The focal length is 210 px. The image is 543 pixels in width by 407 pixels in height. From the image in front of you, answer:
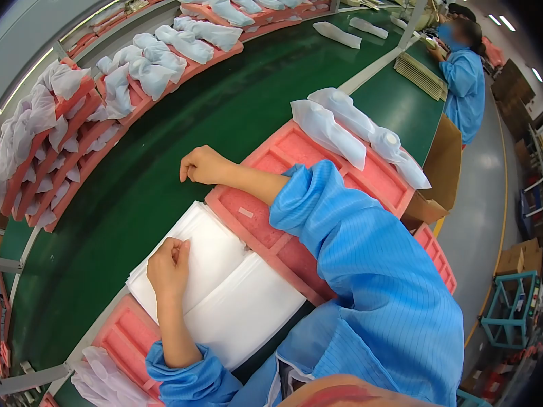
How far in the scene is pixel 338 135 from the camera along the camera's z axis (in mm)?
401

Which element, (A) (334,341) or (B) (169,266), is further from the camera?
(B) (169,266)

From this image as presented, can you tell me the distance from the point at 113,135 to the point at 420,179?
31.15 inches

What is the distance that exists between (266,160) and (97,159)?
0.484 metres

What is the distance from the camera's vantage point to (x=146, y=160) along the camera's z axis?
48.5 cm

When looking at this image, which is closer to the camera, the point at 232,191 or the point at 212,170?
the point at 212,170

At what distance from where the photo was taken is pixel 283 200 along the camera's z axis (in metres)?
0.324

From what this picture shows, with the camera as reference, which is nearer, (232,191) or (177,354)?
(177,354)

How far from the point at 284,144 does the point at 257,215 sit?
0.168 metres

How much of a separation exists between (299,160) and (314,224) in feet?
0.594

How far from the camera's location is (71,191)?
1.258ft

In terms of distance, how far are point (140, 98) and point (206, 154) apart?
317mm

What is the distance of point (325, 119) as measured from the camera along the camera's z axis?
1.297 feet

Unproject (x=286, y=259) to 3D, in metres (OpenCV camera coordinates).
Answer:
(0.028, 0.105, 0.380)

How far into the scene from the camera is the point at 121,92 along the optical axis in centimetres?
38.8

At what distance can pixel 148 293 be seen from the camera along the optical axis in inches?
12.78

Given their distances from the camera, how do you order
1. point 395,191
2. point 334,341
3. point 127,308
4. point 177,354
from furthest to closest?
point 395,191 → point 127,308 → point 177,354 → point 334,341

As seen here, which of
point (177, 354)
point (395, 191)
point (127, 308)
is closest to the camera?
point (177, 354)

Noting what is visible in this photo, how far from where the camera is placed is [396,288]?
153mm

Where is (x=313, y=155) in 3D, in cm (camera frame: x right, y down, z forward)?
(9.5, -10.7, 45.0)

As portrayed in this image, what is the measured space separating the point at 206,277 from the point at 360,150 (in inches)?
15.64

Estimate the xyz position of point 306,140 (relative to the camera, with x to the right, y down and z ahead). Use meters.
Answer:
(0.081, -0.142, 0.453)

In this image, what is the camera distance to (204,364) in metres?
0.250
